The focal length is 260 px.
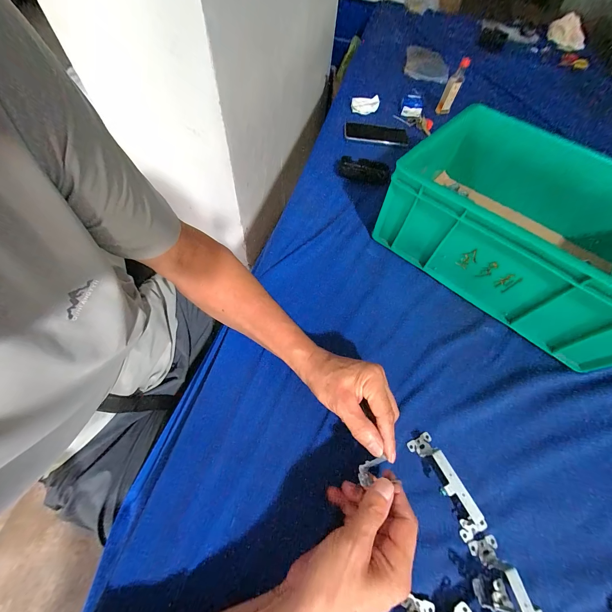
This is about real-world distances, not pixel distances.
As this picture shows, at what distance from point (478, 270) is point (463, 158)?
0.969ft

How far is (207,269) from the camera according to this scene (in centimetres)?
33.3

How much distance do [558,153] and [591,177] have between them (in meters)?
0.072

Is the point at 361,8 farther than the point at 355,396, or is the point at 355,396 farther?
the point at 361,8

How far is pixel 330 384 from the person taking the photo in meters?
0.289

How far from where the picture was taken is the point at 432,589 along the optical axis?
0.263m

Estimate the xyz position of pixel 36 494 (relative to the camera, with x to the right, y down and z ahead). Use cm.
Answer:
(-73.9, 51.8, 71.9)

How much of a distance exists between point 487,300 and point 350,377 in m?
0.295

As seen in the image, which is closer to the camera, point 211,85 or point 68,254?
point 68,254

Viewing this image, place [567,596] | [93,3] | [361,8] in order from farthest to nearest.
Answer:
[361,8], [93,3], [567,596]

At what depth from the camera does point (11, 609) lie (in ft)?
2.007

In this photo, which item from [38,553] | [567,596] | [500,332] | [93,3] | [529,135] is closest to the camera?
[567,596]

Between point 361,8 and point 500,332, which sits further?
point 361,8

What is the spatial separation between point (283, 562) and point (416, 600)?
13.3 centimetres

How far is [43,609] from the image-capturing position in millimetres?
613

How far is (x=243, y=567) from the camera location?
265 millimetres

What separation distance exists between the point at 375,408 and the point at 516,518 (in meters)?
0.216

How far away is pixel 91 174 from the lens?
194mm

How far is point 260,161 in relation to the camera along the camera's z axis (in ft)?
3.637

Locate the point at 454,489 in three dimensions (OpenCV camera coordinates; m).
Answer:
(0.161, 0.198, 0.283)

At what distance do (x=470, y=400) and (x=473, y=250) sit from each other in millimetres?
217

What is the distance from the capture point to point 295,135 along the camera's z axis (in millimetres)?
997

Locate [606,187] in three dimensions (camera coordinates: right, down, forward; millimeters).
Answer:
(530, -209, 461)
